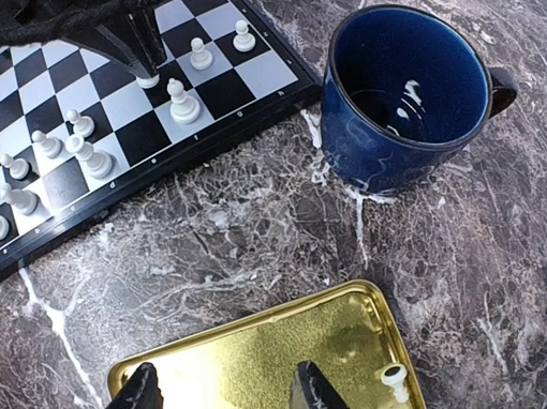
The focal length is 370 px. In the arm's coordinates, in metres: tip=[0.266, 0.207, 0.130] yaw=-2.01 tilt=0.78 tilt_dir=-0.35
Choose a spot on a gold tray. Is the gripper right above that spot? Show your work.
Gold tray: at (224, 375)
Going straight down, the gripper lands at: (247, 345)
Error right in the picture ≈ -0.013 m
Error up in the picture ≈ -0.018 m
Picture right, in the arm's axes = (cos(yaw), sin(yaw)) = (cos(-2.01), sin(-2.01)) = (-0.425, -0.905)
Picture up, in the arm's axes = (-sin(yaw), cos(yaw)) = (0.905, -0.425)
Move = error right · picture right + error up · picture up = -0.013 · (-0.425, -0.905) + (-0.018) · (0.905, -0.425) = (-0.011, 0.019) m
New position = tip + move = (0.266, 0.207) + (-0.011, 0.019) = (0.255, 0.226) m
Length of the move = √((-0.011)² + 0.019²) = 0.022 m
Lined up (within 0.02 m)? 0.022 ≥ 0.02, so no
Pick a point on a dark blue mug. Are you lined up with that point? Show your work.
Dark blue mug: at (410, 93)
Going straight down, the gripper lands at: (247, 345)
Error right in the picture ≈ 0.117 m
Error up in the picture ≈ 0.153 m
Picture right, in the arm's axes = (cos(yaw), sin(yaw)) = (cos(-2.01), sin(-2.01)) = (-0.425, -0.905)
Picture up, in the arm's axes = (-sin(yaw), cos(yaw)) = (0.905, -0.425)
Move = error right · picture right + error up · picture up = 0.117 · (-0.425, -0.905) + 0.153 · (0.905, -0.425) = (0.089, -0.171) m
New position = tip + move = (0.266, 0.207) + (0.089, -0.171) = (0.355, 0.036) m
Length of the move = √(0.089² + (-0.171)²) = 0.193 m
Lined up (within 0.02 m)? 0.193 ≥ 0.02, so no
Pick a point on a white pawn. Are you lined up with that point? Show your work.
White pawn: at (186, 107)
Going straight down, the gripper lands at: (247, 345)
Error right in the picture ≈ -0.035 m
Error up in the picture ≈ 0.147 m
Picture right, in the arm's axes = (cos(yaw), sin(yaw)) = (cos(-2.01), sin(-2.01)) = (-0.425, -0.905)
Picture up, in the arm's axes = (-sin(yaw), cos(yaw)) = (0.905, -0.425)
Move = error right · picture right + error up · picture up = -0.035 · (-0.425, -0.905) + 0.147 · (0.905, -0.425) = (0.148, -0.031) m
New position = tip + move = (0.266, 0.207) + (0.148, -0.031) = (0.414, 0.176) m
Length of the move = √(0.148² + (-0.031)²) = 0.151 m
Lined up (within 0.02 m)? 0.151 ≥ 0.02, so no
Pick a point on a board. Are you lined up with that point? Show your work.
Board: at (14, 91)
Going straight down, the gripper lands at: (247, 345)
Error right in the picture ≈ -0.191 m
Error up in the picture ≈ 0.191 m
Picture right, in the arm's axes = (cos(yaw), sin(yaw)) = (cos(-2.01), sin(-2.01)) = (-0.425, -0.905)
Picture up, in the arm's axes = (-sin(yaw), cos(yaw)) = (0.905, -0.425)
Move = error right · picture right + error up · picture up = -0.191 · (-0.425, -0.905) + 0.191 · (0.905, -0.425) = (0.254, 0.092) m
New position = tip + move = (0.266, 0.207) + (0.254, 0.092) = (0.520, 0.299) m
Length of the move = √(0.254² + 0.092²) = 0.270 m
Lined up (within 0.02 m)? 0.270 ≥ 0.02, so no
